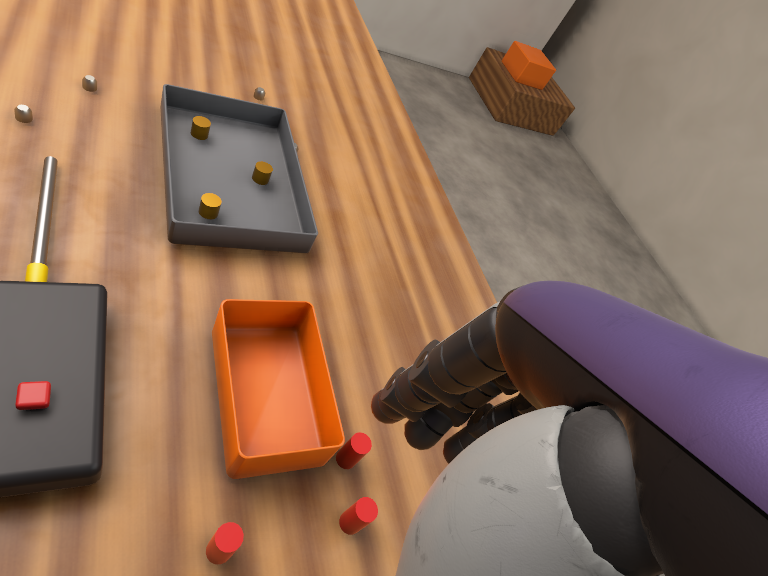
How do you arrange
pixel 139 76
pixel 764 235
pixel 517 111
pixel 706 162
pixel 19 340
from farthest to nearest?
pixel 517 111, pixel 706 162, pixel 764 235, pixel 139 76, pixel 19 340

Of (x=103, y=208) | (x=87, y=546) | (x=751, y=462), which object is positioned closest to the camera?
(x=751, y=462)

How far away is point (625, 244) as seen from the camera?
2793mm

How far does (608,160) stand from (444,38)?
1.236 meters

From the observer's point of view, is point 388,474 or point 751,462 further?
point 388,474

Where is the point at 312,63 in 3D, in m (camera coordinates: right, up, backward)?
(-0.127, 0.399, -0.905)

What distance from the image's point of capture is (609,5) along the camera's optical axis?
3.144 metres

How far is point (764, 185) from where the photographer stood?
2.375 m

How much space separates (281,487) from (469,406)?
8.07 inches

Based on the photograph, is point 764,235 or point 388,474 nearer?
point 388,474

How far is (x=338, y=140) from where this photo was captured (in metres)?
0.792

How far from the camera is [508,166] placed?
2.774 metres

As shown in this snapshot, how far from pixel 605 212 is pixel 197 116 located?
2.751m

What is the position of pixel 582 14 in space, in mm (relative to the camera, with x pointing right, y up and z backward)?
(1295, 1785, -3321)

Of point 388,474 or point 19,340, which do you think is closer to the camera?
point 19,340

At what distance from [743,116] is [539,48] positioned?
1.299m

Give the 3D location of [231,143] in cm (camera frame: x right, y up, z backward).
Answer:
(-20.3, 19.2, -67.6)

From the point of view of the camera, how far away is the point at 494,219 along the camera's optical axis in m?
2.382

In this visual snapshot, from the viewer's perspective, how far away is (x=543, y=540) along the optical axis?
0.114 m

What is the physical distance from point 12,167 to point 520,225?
2.198m

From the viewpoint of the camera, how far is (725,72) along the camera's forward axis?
254.1cm

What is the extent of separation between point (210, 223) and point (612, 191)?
3004mm

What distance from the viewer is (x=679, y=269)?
2.708 m
